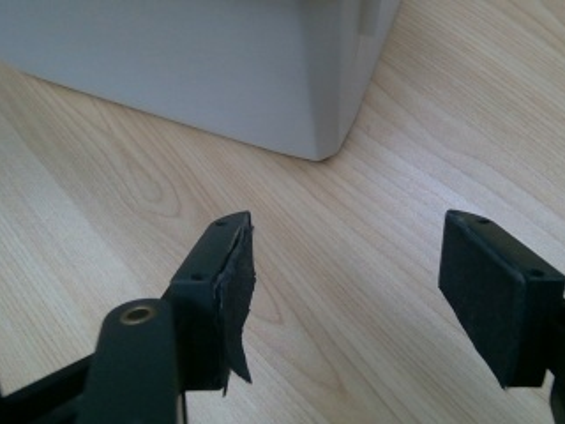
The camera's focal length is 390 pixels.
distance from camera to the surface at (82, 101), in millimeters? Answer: 231
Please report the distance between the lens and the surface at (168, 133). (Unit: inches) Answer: 8.5
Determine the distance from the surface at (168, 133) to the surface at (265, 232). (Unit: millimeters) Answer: 80
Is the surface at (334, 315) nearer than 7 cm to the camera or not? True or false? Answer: false
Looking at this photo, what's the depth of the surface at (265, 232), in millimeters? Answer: 191
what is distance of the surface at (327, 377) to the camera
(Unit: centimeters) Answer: 16.6
